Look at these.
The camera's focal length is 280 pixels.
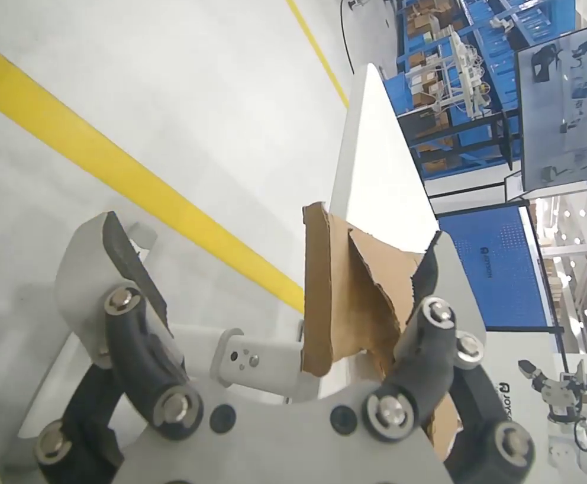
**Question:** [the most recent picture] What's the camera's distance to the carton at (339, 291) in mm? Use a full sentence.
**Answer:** The z-distance from the camera to the carton at (339, 291) is 144 mm.

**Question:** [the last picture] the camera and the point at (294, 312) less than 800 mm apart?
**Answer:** no

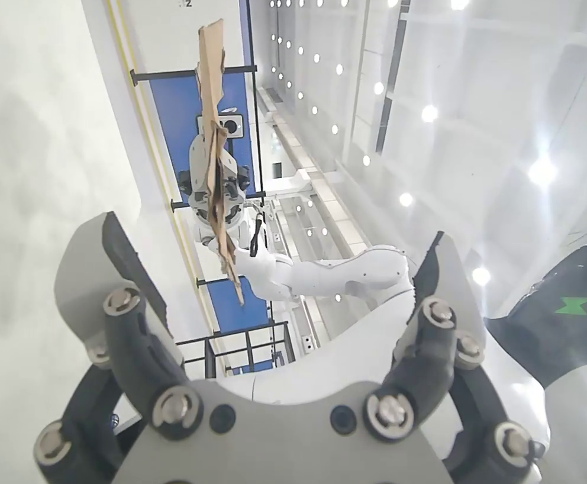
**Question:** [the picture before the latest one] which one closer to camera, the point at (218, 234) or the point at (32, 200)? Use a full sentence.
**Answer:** Between the point at (32, 200) and the point at (218, 234), the nearer to the camera turns out to be the point at (32, 200).

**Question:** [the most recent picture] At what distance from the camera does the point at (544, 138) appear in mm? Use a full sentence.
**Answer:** The range from the camera to the point at (544, 138) is 3346 mm.

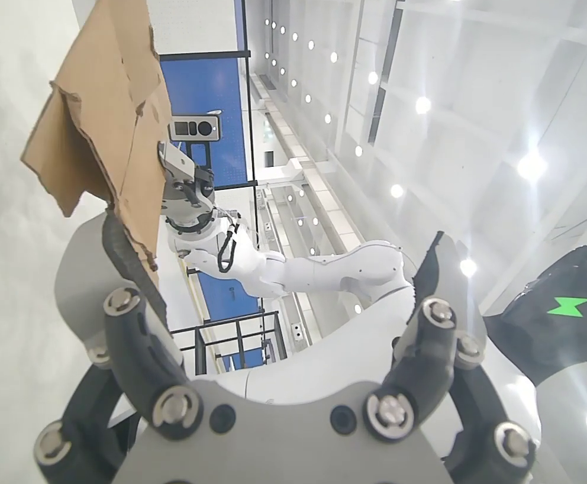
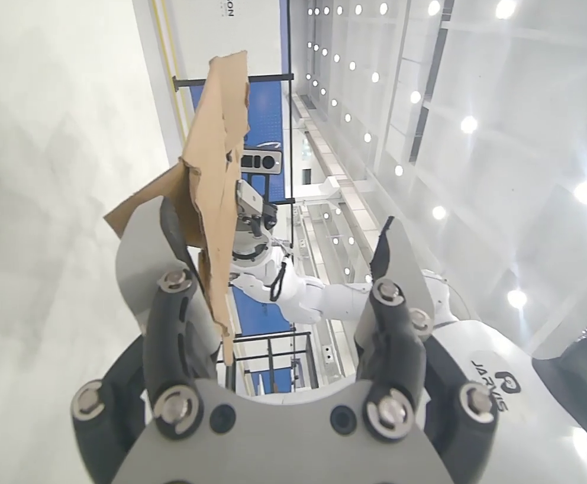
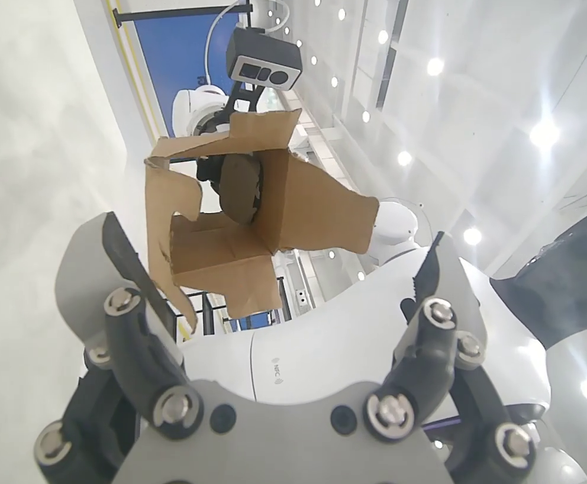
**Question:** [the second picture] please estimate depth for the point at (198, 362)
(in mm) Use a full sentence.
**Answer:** Looking through the camera, the point at (198, 362) is about 2978 mm away.

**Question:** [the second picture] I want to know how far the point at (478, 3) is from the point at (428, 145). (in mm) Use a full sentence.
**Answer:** The distance from the point at (478, 3) to the point at (428, 145) is 2047 mm.

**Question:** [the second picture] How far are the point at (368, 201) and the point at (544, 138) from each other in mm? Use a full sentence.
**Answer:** From the point at (368, 201) to the point at (544, 138) it is 3259 mm.

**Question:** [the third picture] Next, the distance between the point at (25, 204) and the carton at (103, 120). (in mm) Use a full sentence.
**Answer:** The segment joining the point at (25, 204) and the carton at (103, 120) has a length of 236 mm.

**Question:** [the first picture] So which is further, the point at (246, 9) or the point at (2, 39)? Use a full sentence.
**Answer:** Of the point at (246, 9) and the point at (2, 39), the more remote from the camera is the point at (246, 9).

